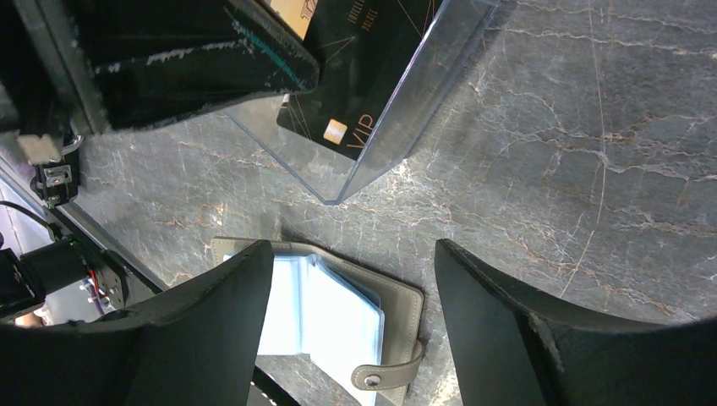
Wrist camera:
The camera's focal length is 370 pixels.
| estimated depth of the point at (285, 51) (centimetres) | 13.6 |
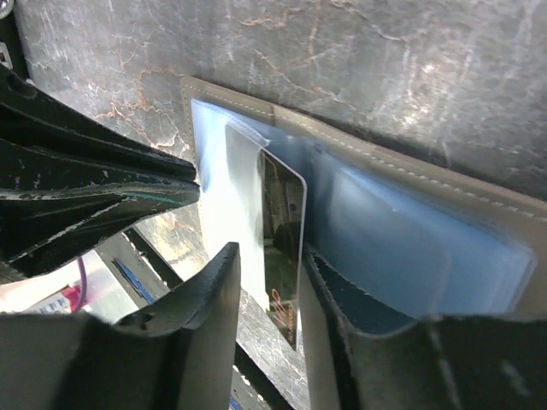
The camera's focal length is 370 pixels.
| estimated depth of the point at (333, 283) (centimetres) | 9.8 |
